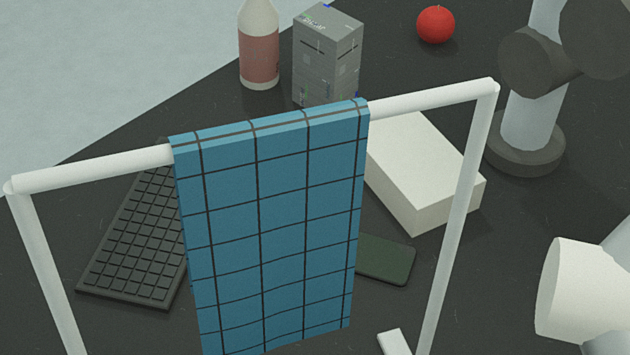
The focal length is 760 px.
For the log: distance between the spot at (406, 157) and the box at (415, 171) in millimeters? Answer in JSON.
Answer: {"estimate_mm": 30}
Could you work out the distance between the keyboard at (140, 246) and the spot at (70, 134) in millimeters? Answer in JSON.
Answer: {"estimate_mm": 1615}
So how far away from us is the spot at (463, 106) in this picture in millimeters? Answer in JSON.
Answer: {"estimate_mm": 1283}
From the camera's point of view, which is nearer: the spot at (299, 183) or the box at (415, 171)? Answer in JSON.
Answer: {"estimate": "spot at (299, 183)"}
How far is the spot at (442, 126) from where the picture was taken in millimeters? Answer in JSON.
Answer: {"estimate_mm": 1246}
